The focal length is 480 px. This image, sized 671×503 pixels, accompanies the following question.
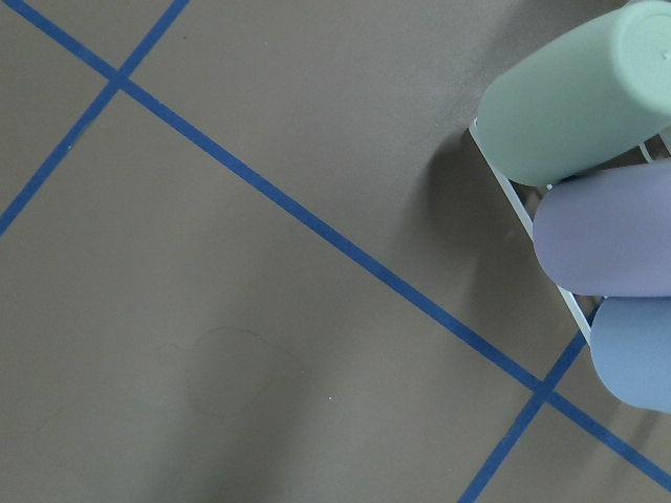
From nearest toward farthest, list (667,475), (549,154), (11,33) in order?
1. (549,154)
2. (667,475)
3. (11,33)

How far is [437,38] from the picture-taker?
0.37 m

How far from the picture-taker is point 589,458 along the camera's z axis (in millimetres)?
351

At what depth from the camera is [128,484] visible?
35.1cm

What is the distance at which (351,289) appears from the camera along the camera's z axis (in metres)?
0.36

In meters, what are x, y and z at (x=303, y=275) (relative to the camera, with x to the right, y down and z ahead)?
(-0.024, 0.019, 0.361)

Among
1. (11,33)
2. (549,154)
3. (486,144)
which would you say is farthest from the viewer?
(11,33)

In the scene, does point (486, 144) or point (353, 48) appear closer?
point (486, 144)

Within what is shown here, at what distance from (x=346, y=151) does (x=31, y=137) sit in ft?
0.79

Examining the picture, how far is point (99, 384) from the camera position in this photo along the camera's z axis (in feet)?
1.17

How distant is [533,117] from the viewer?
26.0cm

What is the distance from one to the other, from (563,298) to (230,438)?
26.7 centimetres

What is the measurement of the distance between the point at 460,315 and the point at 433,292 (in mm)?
26

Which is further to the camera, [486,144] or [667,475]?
[667,475]

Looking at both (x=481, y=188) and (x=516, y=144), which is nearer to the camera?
(x=516, y=144)

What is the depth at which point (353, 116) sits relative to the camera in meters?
0.37

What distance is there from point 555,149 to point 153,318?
292 millimetres

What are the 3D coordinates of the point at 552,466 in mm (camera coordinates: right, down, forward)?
(157, 158, 350)

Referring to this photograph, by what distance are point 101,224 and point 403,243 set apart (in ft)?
0.75

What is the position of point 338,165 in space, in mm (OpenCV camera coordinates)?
(2, -64, 367)

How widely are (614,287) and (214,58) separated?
12.50 inches

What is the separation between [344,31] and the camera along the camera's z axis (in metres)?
0.37

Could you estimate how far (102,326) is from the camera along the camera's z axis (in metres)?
0.36
